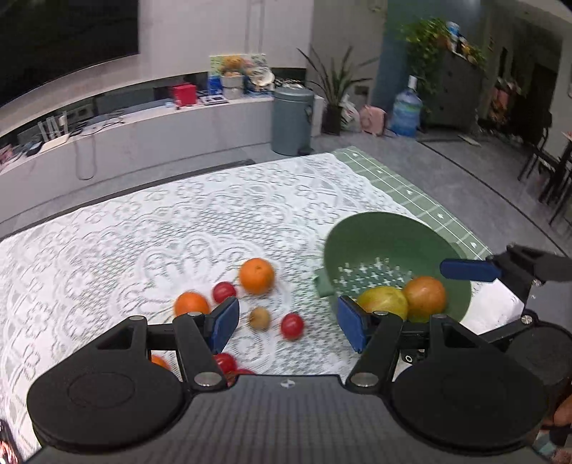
Camera distance of the surface at column 209, row 83?
Answer:
That's 1.49 meters.
For this photo, is the surface at column 368, row 21 or the surface at column 404, row 120 closer to the camera?
Answer:
The surface at column 368, row 21 is the nearer one.
How far do you reckon the surface at column 90, row 194 is from the surface at column 404, row 120?
Answer:
Just about 2.50 meters.
How much is the distance from the surface at column 120, row 110 to the surface at column 353, row 217?
Answer:
About 1.72 meters.
